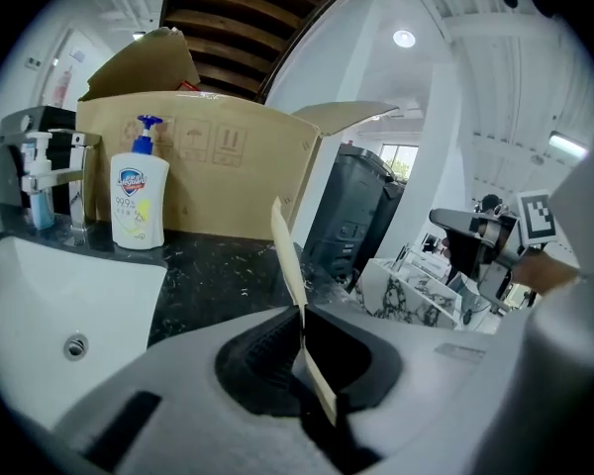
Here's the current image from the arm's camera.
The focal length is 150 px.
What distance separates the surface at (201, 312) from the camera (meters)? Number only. 0.14
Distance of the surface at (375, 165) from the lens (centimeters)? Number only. 79
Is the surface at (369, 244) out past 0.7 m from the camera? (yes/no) yes
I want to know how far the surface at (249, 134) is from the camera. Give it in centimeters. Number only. 22
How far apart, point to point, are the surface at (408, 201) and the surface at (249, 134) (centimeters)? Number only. 117
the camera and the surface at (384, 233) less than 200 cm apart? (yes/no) yes
